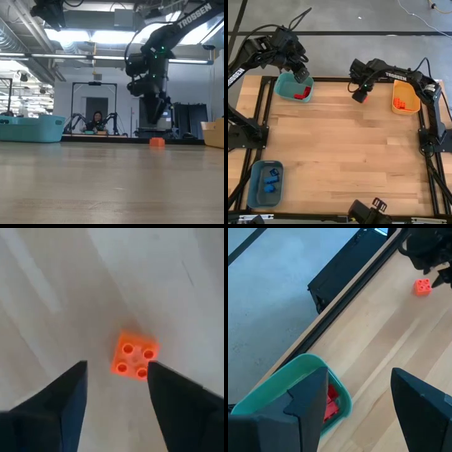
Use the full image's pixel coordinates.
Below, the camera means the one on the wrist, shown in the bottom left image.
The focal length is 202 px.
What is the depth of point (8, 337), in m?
0.187
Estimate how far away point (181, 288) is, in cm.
16.6
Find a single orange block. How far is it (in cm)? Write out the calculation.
Position in the image: (134, 356)
Edge pixels: (130, 376), (140, 334)
Span in pixels = sqrt((140 - 130)^2 + (376 - 334)^2) = 43 px
Physical span ≈ 3.8 cm
Distance from the camera = focal length * physical span / span in pixels = 202 * 3.8 / 43 = 17.9 cm
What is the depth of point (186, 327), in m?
0.174
